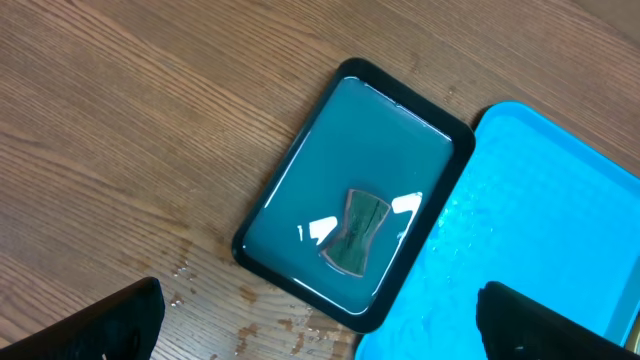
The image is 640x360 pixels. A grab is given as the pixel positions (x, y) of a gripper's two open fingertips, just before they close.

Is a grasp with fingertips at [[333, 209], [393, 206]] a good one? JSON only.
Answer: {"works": true}

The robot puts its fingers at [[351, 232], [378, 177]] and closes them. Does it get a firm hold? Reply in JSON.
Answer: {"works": false, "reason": "slips"}

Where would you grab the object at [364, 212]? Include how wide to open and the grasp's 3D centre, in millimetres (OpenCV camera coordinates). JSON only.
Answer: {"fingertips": [[331, 194], [390, 230]], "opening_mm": 84, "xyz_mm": [47, 38, 391]}

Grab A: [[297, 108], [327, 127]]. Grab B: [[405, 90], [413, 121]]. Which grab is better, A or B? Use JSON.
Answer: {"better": "A", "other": "slips"}

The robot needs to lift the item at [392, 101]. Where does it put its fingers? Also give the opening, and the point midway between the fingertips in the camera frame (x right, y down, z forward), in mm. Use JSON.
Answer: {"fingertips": [[390, 116], [405, 79]], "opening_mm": 55, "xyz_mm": [96, -105, 409]}

